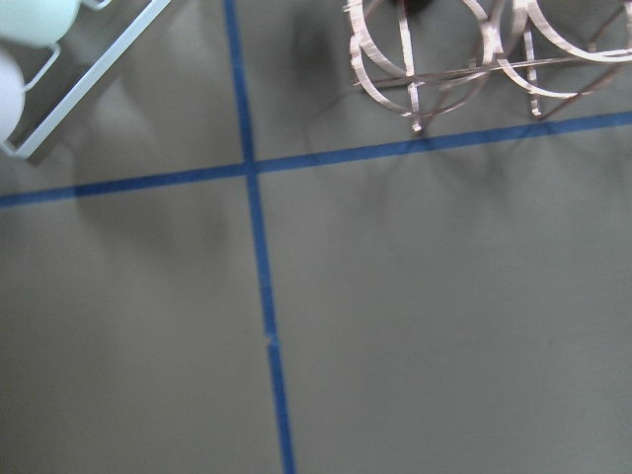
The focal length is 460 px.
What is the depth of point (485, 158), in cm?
34.6
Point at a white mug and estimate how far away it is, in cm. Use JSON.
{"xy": [12, 79], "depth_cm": 28.1}
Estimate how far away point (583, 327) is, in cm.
34.1
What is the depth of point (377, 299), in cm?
35.3
